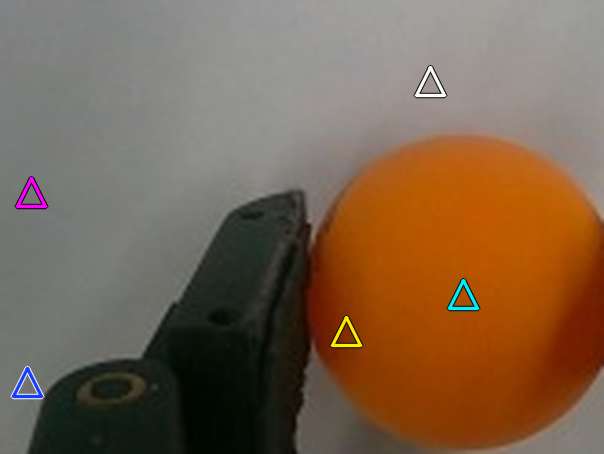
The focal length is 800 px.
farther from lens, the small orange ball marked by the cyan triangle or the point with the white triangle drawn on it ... The point with the white triangle drawn on it
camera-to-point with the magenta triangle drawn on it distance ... 0.142 m
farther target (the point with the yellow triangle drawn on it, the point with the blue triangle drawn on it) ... The point with the blue triangle drawn on it
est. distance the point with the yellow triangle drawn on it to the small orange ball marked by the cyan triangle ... 0.014 m
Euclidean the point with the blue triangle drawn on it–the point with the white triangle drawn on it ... 0.087 m
